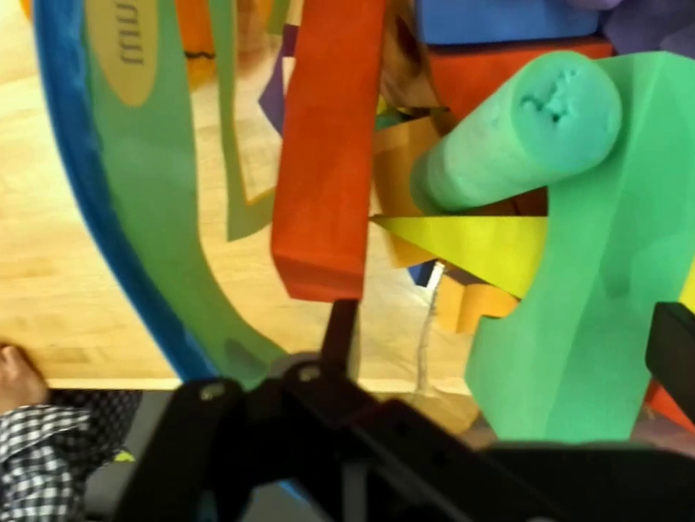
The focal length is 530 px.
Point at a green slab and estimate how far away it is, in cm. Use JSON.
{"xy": [558, 375], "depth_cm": 18.6}
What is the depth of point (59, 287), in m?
0.626
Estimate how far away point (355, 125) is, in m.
0.217
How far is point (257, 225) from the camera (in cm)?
23.8
